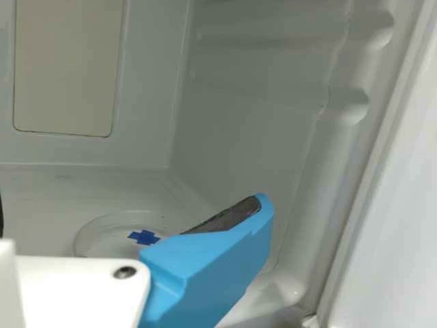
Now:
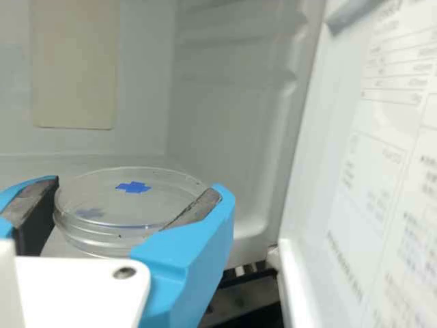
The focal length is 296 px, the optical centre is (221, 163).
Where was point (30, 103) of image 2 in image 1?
[10, 100]
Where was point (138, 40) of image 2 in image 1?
[146, 34]
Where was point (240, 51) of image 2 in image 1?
[278, 57]
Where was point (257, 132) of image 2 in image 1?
[298, 166]
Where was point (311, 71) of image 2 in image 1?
[394, 94]
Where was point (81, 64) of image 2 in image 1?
[76, 57]
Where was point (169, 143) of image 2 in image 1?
[174, 157]
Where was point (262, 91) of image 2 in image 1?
[309, 113]
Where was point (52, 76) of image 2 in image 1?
[39, 69]
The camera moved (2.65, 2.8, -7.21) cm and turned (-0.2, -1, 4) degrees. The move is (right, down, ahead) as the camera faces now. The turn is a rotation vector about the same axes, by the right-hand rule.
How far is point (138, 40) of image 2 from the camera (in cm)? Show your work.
Match in image 1: (146, 34)
Lens distortion: small
Without the rotation = (146, 34) rotated by (0.2, 1, -4) degrees = (143, 39)
Shift in x = 143 - 138 = 5 px, too small to triangulate
Depth by eye: about 45.7 cm
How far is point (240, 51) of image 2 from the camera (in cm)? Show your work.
Match in image 1: (278, 57)
Lens distortion: small
Without the rotation = (278, 57) rotated by (0.2, 1, -4) degrees = (276, 52)
Shift in x = 276 - 240 = 36 px
Pixels from centre = 276 - 221 = 55 px
Depth = (focal length * move right - pixels from centre * move ahead) / shift = (296 * 2.65 - 55 * (-7.21)) / 36 = (784.4 - (-396.55)) / 36 = 1180.95 / 36 = 32.8 cm
